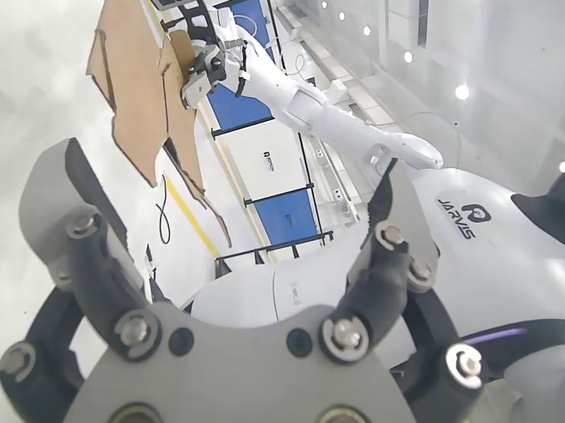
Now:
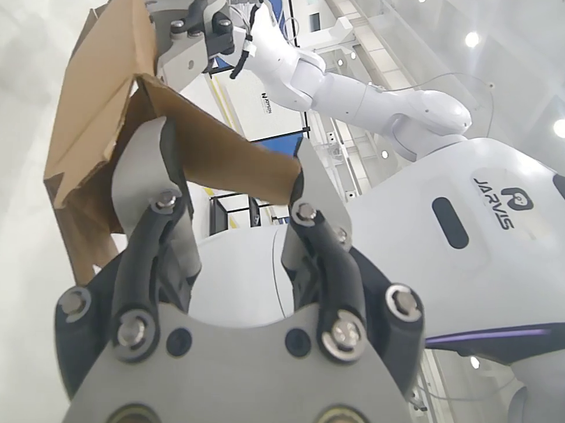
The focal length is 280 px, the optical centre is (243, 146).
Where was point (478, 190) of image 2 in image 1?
[442, 208]
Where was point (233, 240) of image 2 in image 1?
[238, 277]
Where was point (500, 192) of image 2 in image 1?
[460, 209]
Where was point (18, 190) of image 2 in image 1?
hidden
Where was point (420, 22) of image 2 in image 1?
[410, 80]
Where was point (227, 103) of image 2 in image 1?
[231, 165]
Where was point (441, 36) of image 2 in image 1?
[432, 90]
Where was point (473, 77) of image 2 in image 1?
[469, 126]
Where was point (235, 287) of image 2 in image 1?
[239, 321]
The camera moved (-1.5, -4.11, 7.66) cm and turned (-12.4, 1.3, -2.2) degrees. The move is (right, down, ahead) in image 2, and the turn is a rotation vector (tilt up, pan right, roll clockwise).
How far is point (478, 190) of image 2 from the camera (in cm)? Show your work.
In image 1: (442, 208)
Lens distortion: too large to triangulate
Estimated depth ≈ 33.4 cm
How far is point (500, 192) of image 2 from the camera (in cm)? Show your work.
In image 1: (460, 209)
Lens distortion: too large to triangulate
Estimated depth ≈ 32.2 cm
